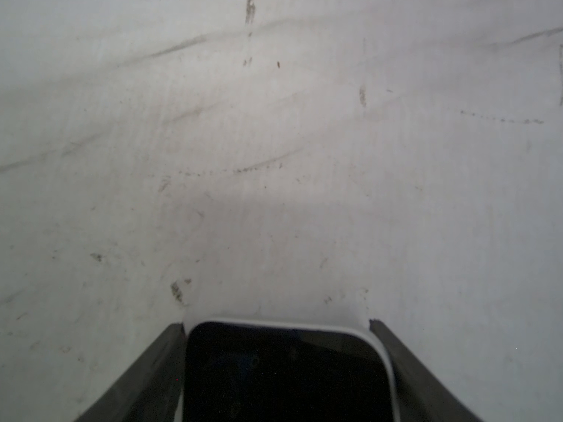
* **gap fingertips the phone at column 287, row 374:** 1.2 cm
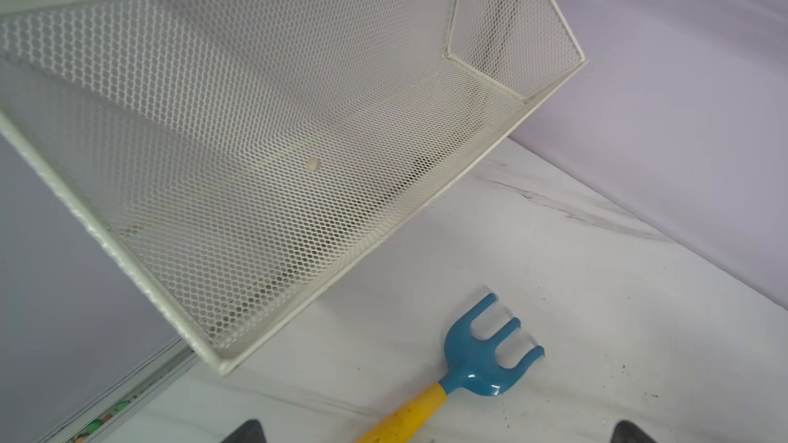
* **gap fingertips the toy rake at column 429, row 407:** 18.2 cm
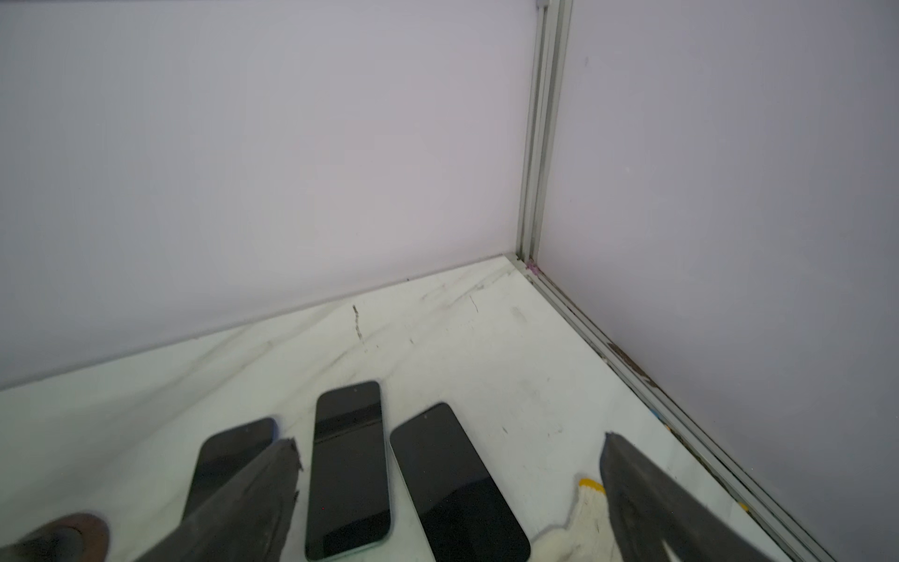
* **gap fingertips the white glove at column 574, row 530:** 23.5 cm
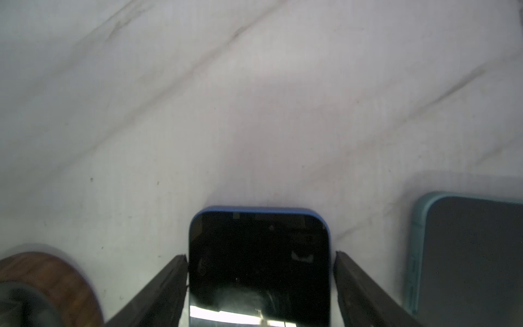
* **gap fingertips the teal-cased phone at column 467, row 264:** 9.8 cm
